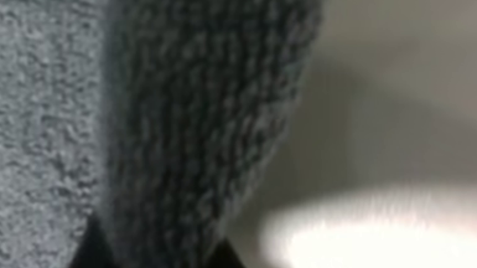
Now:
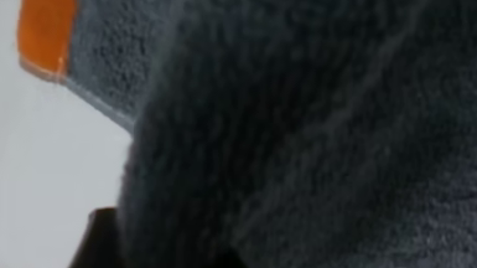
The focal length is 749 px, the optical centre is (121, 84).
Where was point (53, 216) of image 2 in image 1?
out of view
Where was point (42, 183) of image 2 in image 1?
out of view
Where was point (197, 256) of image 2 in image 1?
on the gripper
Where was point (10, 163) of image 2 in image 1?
out of view
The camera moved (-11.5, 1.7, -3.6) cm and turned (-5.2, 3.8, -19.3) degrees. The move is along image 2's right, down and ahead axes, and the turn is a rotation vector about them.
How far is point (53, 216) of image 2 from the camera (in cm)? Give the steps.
In image 1: out of view, so can't triangulate
Estimated depth ≈ 27.2 cm
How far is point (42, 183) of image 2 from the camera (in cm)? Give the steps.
In image 1: out of view, so can't triangulate
Estimated depth ≈ 26.9 cm
